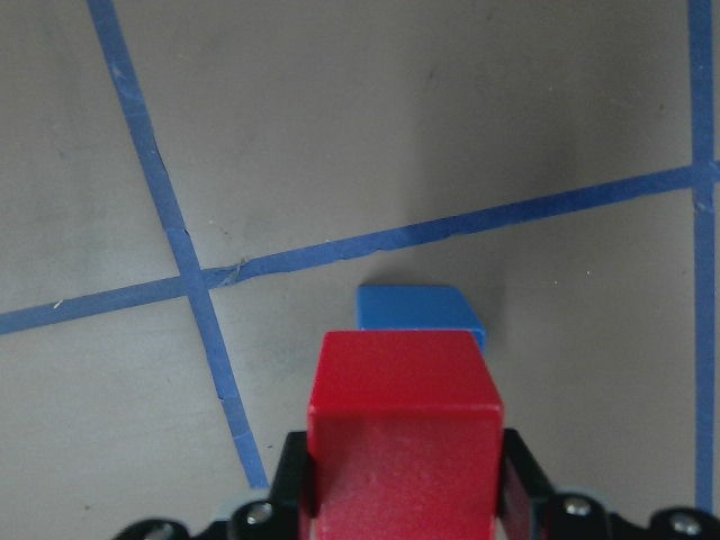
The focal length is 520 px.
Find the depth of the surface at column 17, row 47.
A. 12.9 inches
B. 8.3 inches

B.

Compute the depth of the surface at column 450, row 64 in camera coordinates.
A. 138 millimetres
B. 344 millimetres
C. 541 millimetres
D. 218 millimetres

D.

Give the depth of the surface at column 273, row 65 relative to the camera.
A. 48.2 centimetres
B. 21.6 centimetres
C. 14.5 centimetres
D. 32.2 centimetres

B.

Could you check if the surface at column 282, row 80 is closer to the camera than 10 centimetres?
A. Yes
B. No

B.

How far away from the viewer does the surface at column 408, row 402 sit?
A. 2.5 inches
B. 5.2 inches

B.

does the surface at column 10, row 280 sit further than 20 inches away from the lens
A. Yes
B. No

B.

